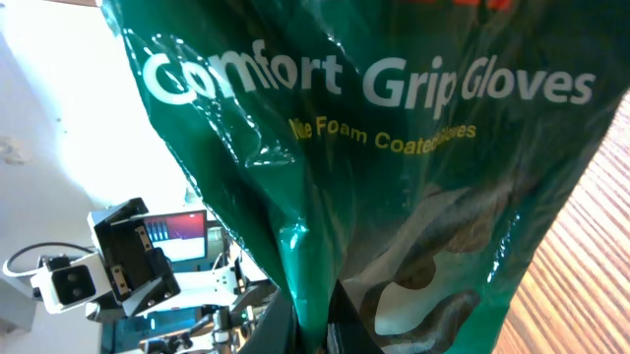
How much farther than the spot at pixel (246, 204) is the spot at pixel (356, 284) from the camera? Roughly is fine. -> 31 mm
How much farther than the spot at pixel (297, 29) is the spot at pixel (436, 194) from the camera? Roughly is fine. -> 29 mm
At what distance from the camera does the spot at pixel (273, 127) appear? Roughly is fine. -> 64 mm
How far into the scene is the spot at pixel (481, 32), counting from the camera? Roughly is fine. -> 65 mm
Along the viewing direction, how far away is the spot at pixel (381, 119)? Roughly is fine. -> 69 mm
